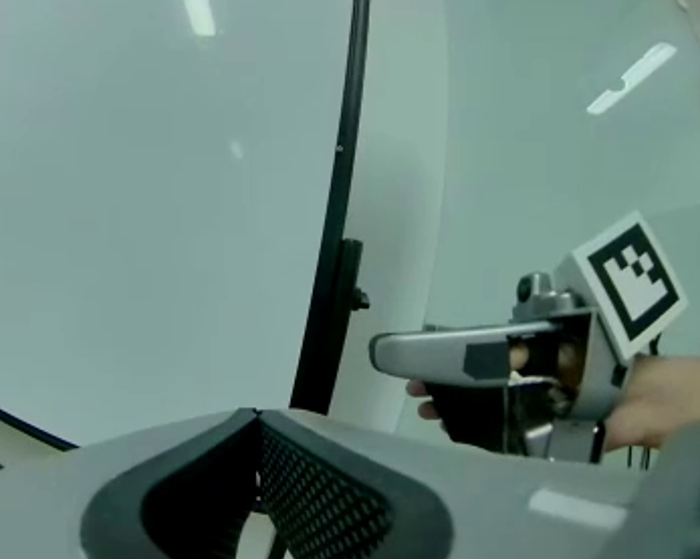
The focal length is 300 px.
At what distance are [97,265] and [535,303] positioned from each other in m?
0.388

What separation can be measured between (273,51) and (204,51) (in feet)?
0.247

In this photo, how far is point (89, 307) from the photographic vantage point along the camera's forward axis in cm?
24.3

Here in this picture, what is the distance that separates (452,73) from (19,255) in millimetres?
803

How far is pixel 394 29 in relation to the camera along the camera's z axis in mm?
543

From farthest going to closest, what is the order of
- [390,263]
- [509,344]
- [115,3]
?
[390,263] > [115,3] > [509,344]

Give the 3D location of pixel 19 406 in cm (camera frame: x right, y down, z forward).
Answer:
(-40.8, 17.9, 22.7)

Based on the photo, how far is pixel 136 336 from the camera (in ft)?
0.838

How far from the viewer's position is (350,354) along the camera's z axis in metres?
0.532

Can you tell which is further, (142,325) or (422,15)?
(422,15)

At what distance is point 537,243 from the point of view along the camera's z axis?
0.630 m

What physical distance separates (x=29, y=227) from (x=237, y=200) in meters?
0.259

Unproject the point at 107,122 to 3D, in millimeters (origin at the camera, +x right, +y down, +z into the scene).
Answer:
(-248, -173, 232)

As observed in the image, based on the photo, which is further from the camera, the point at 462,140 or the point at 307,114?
the point at 462,140

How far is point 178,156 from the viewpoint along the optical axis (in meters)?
0.255

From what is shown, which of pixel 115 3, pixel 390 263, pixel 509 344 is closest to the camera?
pixel 509 344

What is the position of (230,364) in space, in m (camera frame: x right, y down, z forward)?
(-0.116, 0.088, 0.285)

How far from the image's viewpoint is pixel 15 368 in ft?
0.738

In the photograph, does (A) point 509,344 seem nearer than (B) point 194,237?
Yes

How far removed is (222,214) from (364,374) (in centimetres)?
37.3

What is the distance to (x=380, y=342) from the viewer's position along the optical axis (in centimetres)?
18.9

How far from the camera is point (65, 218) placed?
23.0 centimetres

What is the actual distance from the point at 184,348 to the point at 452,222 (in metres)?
0.491
